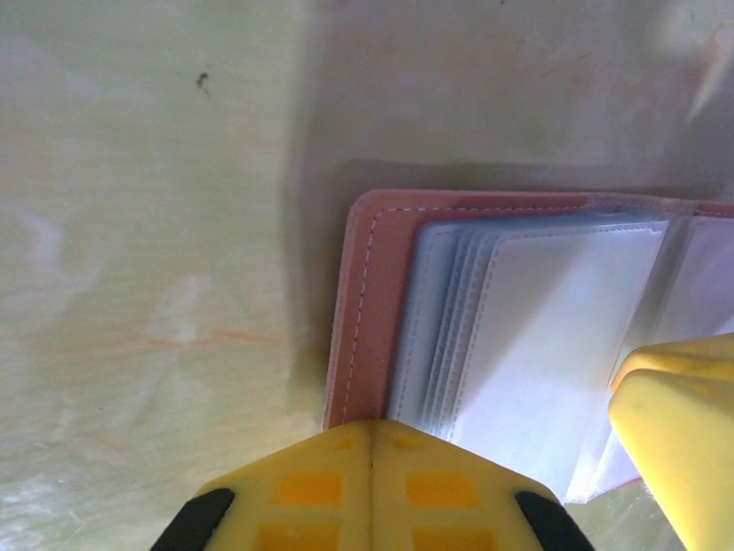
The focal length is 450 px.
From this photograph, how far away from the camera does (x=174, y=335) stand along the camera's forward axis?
0.070m

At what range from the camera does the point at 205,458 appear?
8.2 centimetres

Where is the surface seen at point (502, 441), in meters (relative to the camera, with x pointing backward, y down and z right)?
(-0.105, 0.039, 0.032)

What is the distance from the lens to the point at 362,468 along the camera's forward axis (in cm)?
7.1

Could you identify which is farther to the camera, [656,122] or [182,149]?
[656,122]

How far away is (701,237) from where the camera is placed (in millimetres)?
127

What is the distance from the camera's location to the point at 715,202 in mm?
130

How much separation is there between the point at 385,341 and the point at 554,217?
0.140 ft

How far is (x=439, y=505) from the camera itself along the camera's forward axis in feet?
0.203

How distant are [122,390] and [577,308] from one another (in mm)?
89

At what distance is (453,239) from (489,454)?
5.5 centimetres

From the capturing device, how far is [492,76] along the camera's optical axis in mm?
80

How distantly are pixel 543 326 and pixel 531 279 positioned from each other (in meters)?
0.013

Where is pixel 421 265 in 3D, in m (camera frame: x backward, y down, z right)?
(-0.079, -0.002, 0.010)

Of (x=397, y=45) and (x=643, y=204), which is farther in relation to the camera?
(x=643, y=204)

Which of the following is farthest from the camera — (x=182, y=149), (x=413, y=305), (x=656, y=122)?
(x=656, y=122)

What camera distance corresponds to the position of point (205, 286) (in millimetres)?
69

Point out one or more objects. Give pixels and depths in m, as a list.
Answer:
- card holder [369, 299]: 0.079 m
